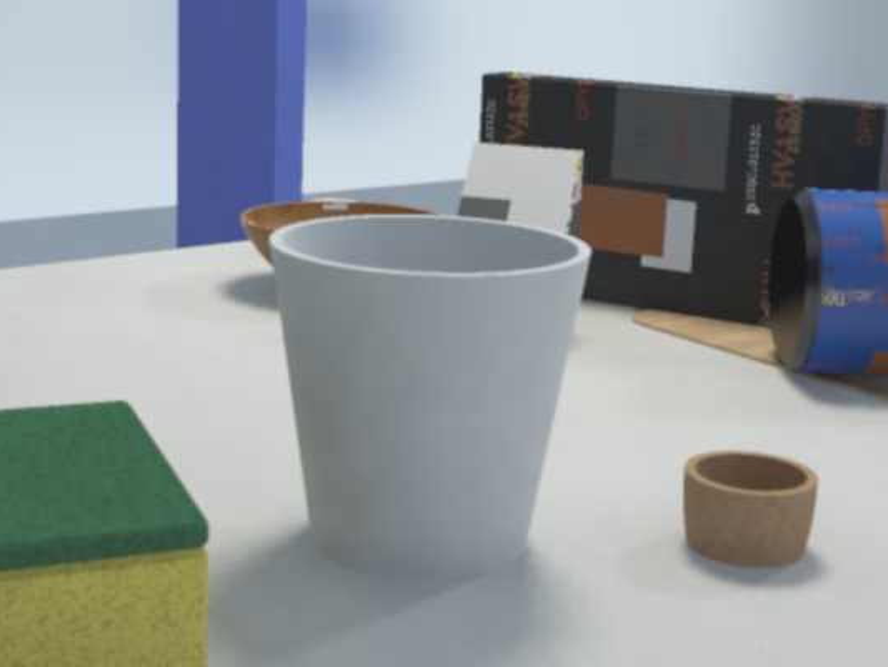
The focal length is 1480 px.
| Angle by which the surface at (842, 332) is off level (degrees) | 69 |
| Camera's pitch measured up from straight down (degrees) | 76 |
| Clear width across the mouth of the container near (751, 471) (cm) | 3 |
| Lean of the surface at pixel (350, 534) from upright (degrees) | 9 |
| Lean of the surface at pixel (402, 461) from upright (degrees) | 9 |
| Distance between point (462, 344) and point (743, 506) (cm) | 10 |
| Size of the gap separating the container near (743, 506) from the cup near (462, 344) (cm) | 4 |
